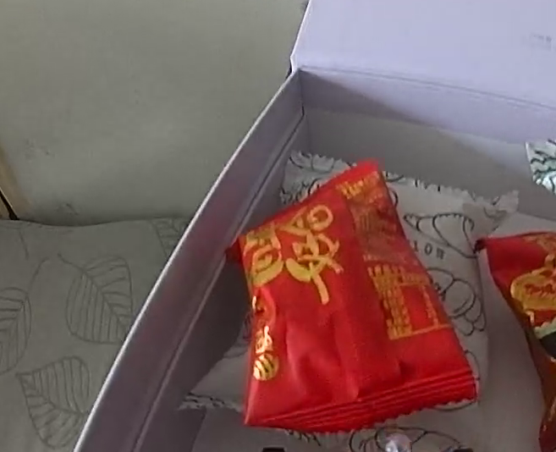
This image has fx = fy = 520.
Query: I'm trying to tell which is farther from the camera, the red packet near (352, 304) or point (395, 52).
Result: Point (395, 52).
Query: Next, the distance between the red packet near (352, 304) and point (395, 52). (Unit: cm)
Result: Approximately 11.2cm.
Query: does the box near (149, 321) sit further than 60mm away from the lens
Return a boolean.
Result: True
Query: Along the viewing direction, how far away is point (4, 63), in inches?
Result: Approximately 21.1in.
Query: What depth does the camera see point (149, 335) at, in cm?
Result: Approximately 12.8cm.
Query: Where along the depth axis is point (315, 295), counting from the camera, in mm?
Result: Approximately 117mm.
